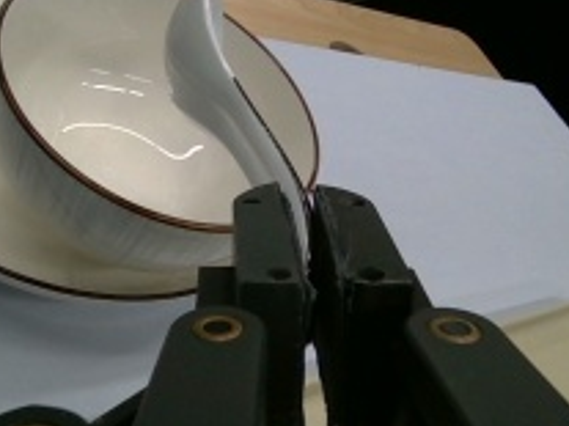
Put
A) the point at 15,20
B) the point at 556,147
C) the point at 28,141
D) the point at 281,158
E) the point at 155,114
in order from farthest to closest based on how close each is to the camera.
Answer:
the point at 556,147, the point at 155,114, the point at 15,20, the point at 28,141, the point at 281,158

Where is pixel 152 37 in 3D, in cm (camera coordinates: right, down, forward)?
(-5.2, -6.9, 23.2)

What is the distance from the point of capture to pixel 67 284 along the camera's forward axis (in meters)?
0.189

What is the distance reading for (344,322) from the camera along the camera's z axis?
0.083 metres

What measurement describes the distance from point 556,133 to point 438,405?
581mm

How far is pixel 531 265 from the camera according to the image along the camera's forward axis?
0.417m

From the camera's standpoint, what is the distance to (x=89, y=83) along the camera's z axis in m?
0.226

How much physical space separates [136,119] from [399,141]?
23.0 centimetres

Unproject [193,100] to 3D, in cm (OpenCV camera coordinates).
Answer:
(-2.4, -3.0, 15.7)

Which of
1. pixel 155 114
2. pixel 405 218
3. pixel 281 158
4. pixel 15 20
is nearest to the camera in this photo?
pixel 281 158

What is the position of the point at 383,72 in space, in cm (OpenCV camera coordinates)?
(7.5, -10.8, 47.0)

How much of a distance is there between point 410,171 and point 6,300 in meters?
0.278

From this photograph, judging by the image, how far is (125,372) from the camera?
8.15 inches

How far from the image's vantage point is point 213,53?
0.494 feet

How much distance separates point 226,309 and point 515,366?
0.034 meters

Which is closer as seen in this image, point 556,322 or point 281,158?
point 281,158

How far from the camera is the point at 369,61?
1.540 ft

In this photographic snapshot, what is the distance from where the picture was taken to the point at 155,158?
0.231m

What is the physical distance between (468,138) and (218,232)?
356mm

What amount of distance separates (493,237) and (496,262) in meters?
0.024

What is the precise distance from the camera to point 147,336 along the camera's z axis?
8.67 inches

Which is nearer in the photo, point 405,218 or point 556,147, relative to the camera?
point 405,218

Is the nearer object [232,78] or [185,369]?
[185,369]
